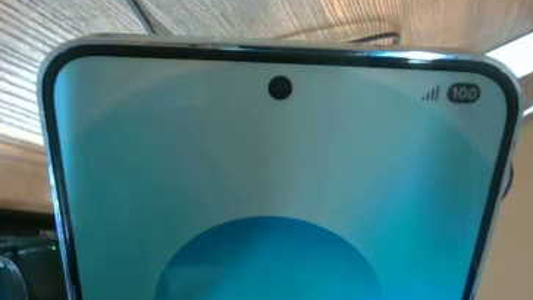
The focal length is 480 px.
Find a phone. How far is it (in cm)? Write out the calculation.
Position in the image: (278, 169)
Opposite edges: (61, 241), (487, 244)
Size in pixels = sqrt((487 - 61)**2 + (244 - 241)**2) = 426 px
Physical size ~ 7.0 cm
Distance from the camera = focal length * physical size / size in pixels = 480 * 7.0 / 426 = 7.9 cm
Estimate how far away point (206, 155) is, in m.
0.072
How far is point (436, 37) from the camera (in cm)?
40.5
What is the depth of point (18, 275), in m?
0.461
